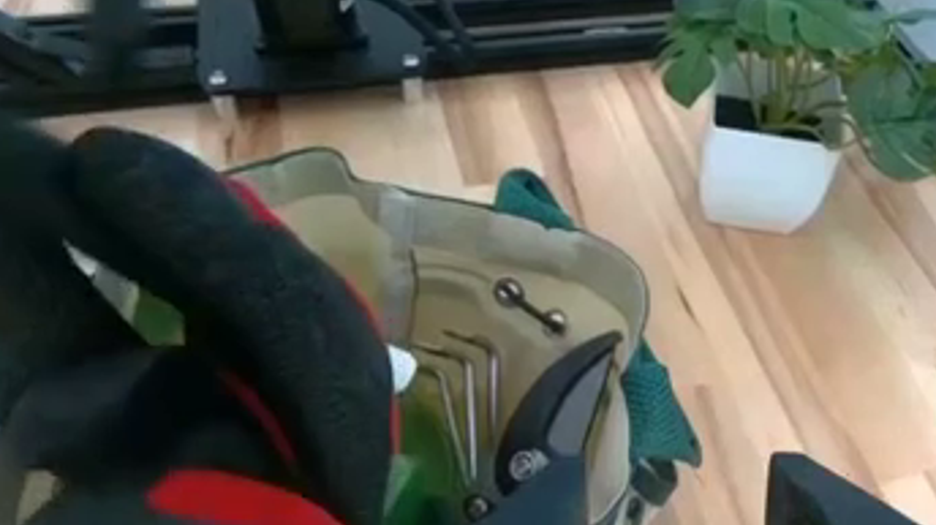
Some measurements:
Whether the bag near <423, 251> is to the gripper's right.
No.
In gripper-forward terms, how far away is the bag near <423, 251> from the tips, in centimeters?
Approximately 17.6 centimeters.
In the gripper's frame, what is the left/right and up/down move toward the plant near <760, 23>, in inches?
2.3 inches right, 2.0 inches up.
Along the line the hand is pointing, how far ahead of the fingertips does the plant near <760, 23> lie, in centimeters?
Approximately 31.1 centimeters.
